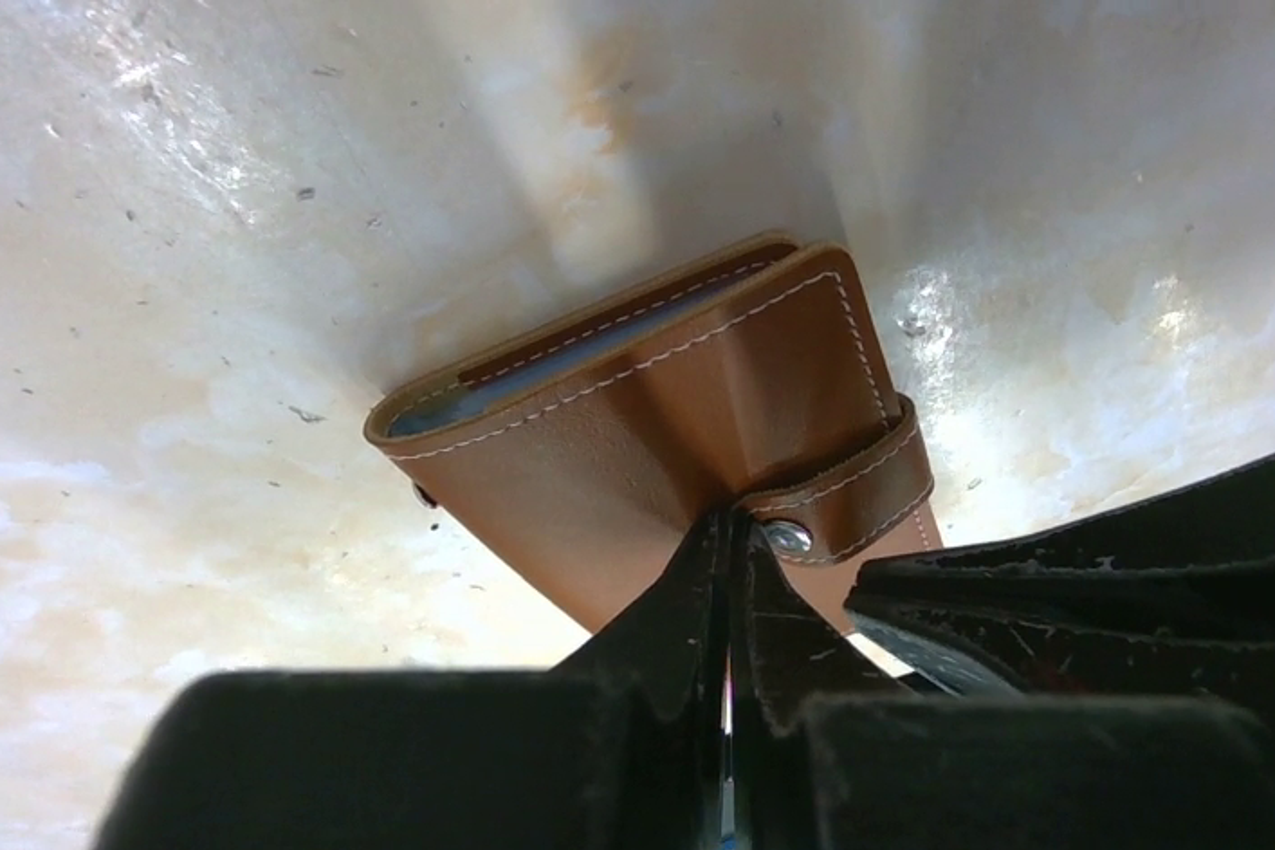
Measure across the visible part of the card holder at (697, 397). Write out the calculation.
Real size ~ 7.4 cm
Opposite edges: (502, 557), (895, 393)
Apparent size = sqrt((895 - 502)**2 + (557 - 393)**2) = 426 px
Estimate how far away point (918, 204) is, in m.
0.122
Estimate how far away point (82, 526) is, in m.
0.133
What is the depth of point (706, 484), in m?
0.135
